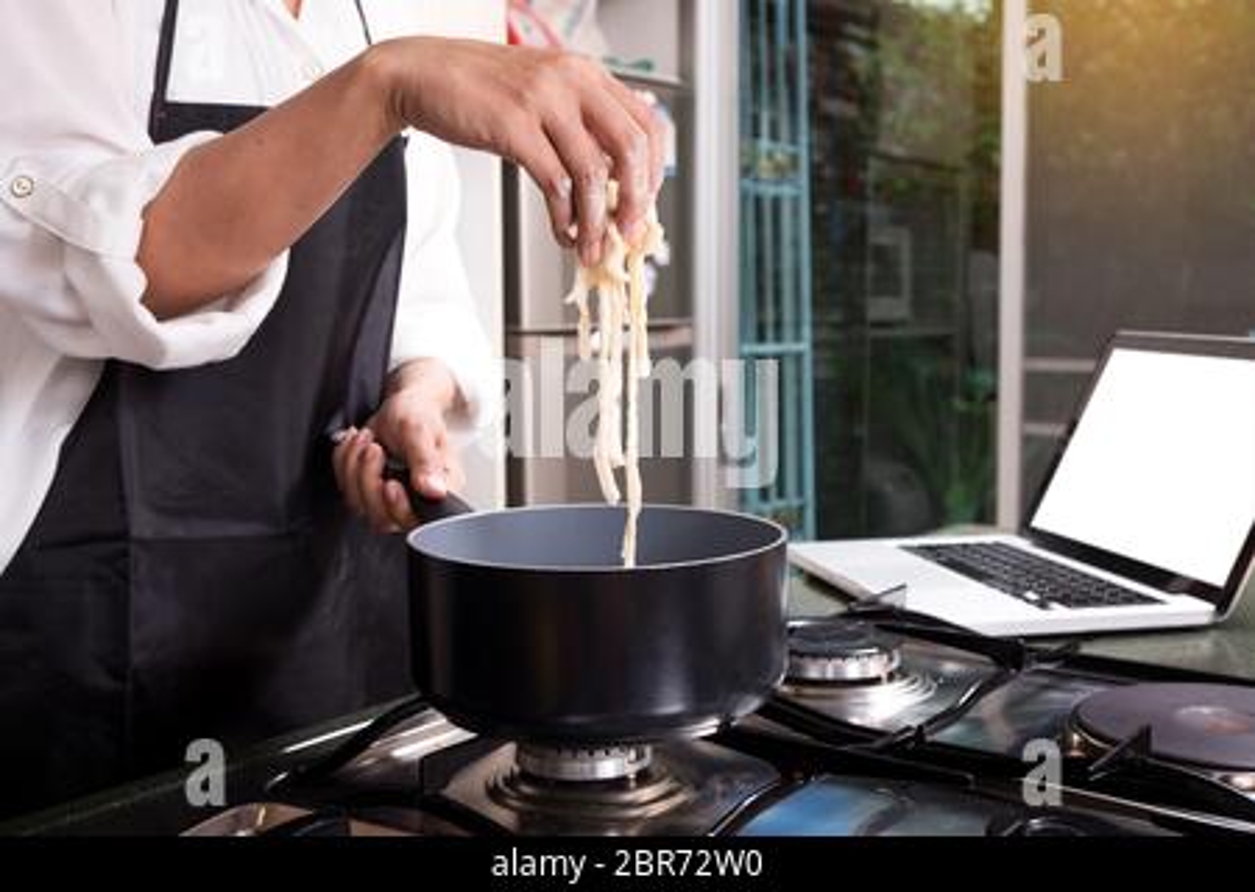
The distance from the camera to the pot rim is 99 cm.
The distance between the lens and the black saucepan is 86 cm.
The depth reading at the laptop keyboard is 144 cm.
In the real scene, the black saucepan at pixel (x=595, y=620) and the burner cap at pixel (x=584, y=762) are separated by 10 cm, point to point.
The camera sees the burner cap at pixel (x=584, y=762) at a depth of 93 cm.
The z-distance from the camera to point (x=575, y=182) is 98 cm.
